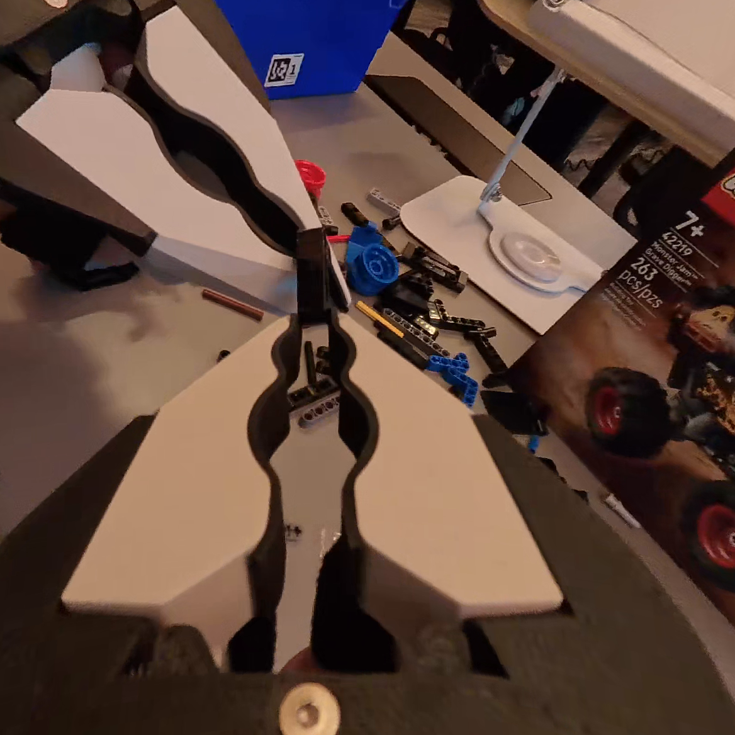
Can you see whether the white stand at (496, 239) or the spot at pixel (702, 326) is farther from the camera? Of the white stand at (496, 239) and the spot at pixel (702, 326), the one sitting further away is the white stand at (496, 239).
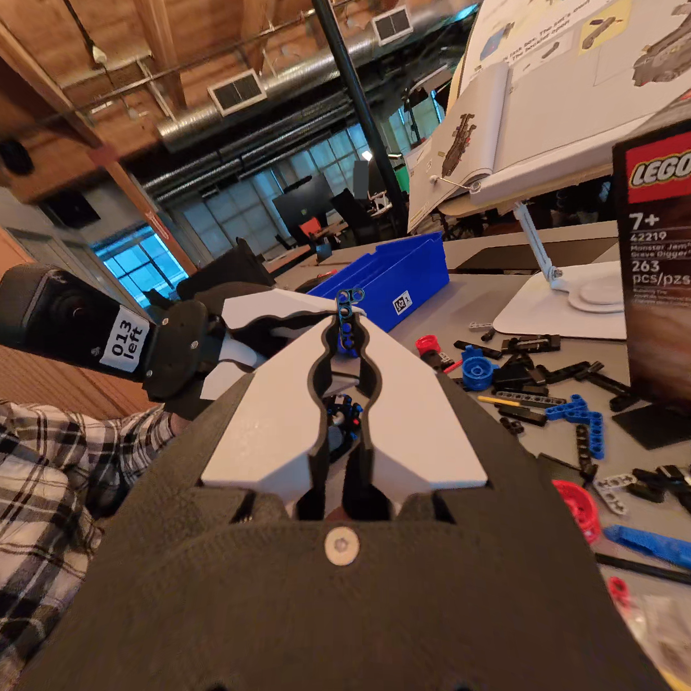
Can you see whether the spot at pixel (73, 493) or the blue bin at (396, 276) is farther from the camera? Of the spot at pixel (73, 493) and the blue bin at (396, 276), the one sitting further away is the blue bin at (396, 276).
